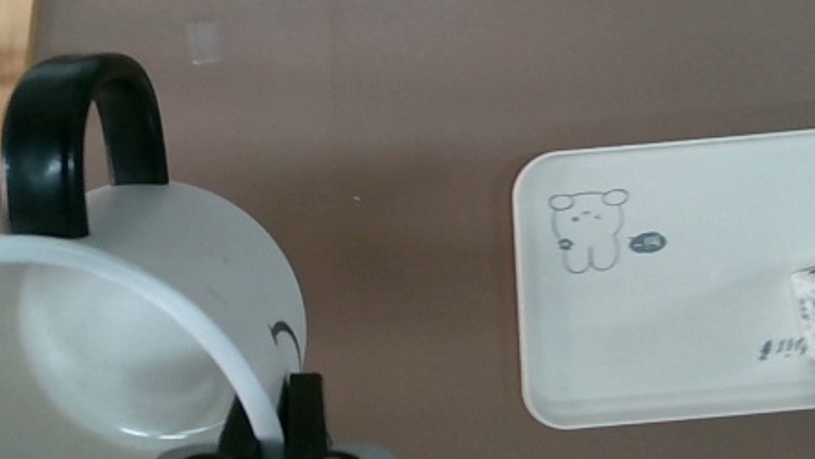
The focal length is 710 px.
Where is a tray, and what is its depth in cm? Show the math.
Pixel: (691, 324)
Endpoints: (705, 139), (729, 416)
Size in the image = √((729 − 705)² + (416 − 139)²) = 278 px
Physical size ≈ 22.0 cm
Distance from the camera = focal length × physical size / size in the image = 710 × 22.0 / 278 = 56.2 cm
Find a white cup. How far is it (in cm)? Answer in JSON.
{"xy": [50, 395], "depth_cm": 19.9}
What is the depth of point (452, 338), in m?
0.547
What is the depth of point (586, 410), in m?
0.551
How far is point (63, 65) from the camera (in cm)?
14.6
